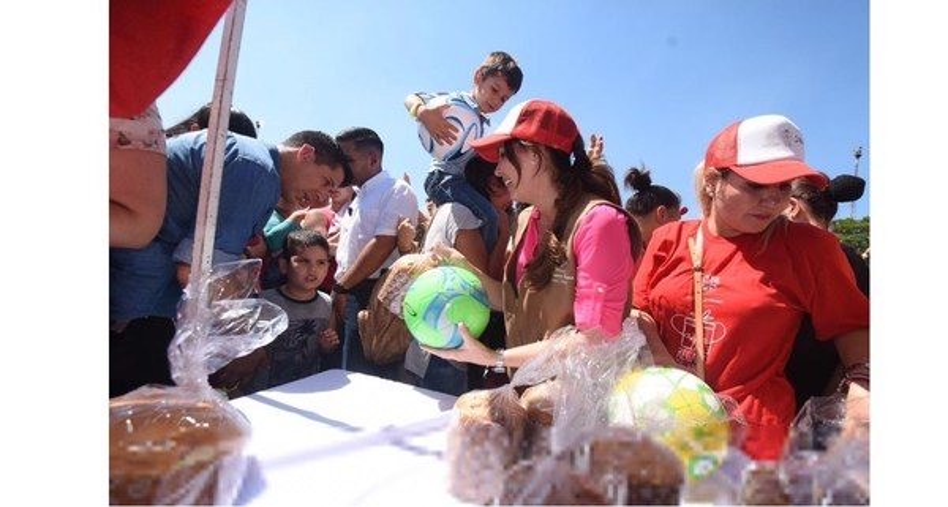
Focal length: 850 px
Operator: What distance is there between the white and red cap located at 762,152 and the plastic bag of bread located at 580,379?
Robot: about 61.2 centimetres
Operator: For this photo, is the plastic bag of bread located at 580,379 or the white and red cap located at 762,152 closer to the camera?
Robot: the plastic bag of bread
